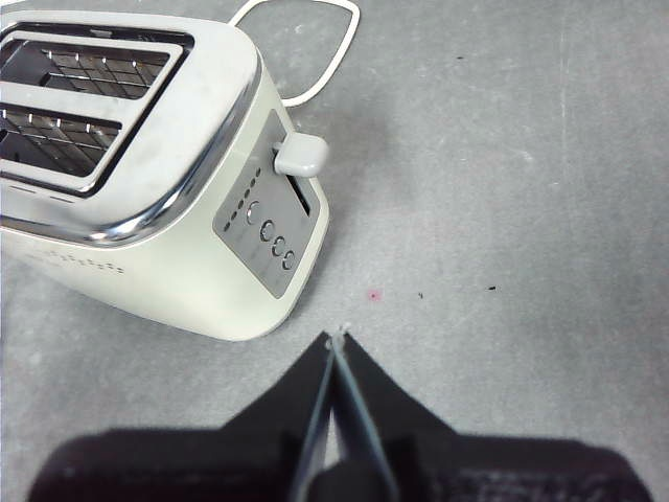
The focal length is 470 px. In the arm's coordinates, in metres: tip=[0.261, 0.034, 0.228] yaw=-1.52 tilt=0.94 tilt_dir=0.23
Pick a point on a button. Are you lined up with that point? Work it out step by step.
Button: pixel (279, 243)
Going straight down, the gripper lands at: (414, 455)
Gap right in the image ≈ -0.071 m
Gap up in the image ≈ 0.118 m
Image right, in the arm's axes = (cos(yaw), sin(yaw)) = (cos(-1.52), sin(-1.52)) = (0.051, -0.999)
Image up, in the arm's axes = (-sin(yaw), cos(yaw)) = (0.999, 0.051)
Move = gap right × image right + gap up × image up = -0.071 × (0.051, -0.999) + 0.118 × (0.999, 0.051) = (0.114, 0.077) m
Goal = tip + move = (0.261, 0.034) + (0.114, 0.077) = (0.375, 0.111) m
Distance to move = √(0.114² + 0.077²) = 0.138 m
Lined up (within 0.02 m)? 0.138 ≥ 0.02, so no
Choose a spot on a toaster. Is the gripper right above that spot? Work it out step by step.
Toaster: pixel (161, 188)
Going straight down, the gripper lands at: (414, 455)
Gap right in the image ≈ -0.095 m
Gap up in the image ≈ 0.094 m
Image right, in the arm's axes = (cos(yaw), sin(yaw)) = (cos(-1.52), sin(-1.52)) = (0.051, -0.999)
Image up, in the arm's axes = (-sin(yaw), cos(yaw)) = (0.999, 0.051)
Move = gap right × image right + gap up × image up = -0.095 × (0.051, -0.999) + 0.094 × (0.999, 0.051) = (0.089, 0.100) m
Goal = tip + move = (0.261, 0.034) + (0.089, 0.100) = (0.350, 0.134) m
Distance to move = √(0.089² + 0.100²) = 0.134 m
Lined up (within 0.02 m)? 0.134 ≥ 0.02, so no
